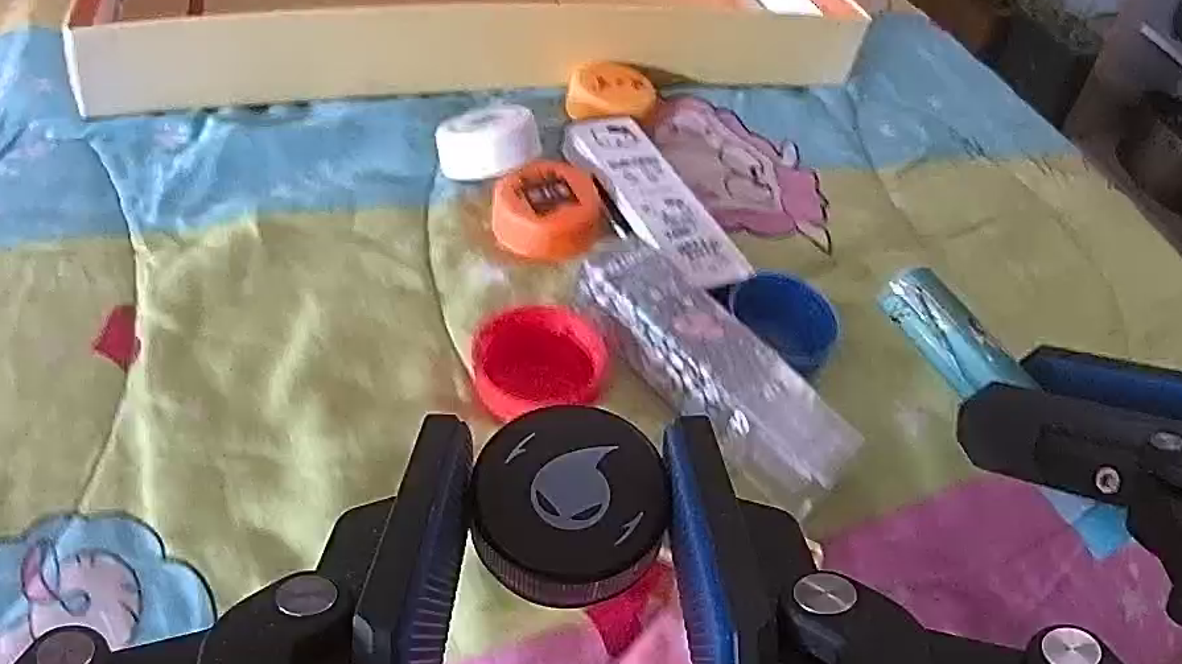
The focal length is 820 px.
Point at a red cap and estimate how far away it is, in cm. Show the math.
Position in the image: (532, 357)
Edge pixels: (472, 372), (607, 346)
Size in pixels = √((607 − 472)² + (372 − 346)²) = 137 px
Real size ≈ 3.2 cm
Depth = focal length × real size / size in pixels = 820 × 3.2 / 137 = 19.2 cm
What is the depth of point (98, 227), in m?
0.20
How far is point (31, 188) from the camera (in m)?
0.21
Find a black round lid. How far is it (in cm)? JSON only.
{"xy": [569, 487], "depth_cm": 11.2}
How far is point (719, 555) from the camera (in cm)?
8.0
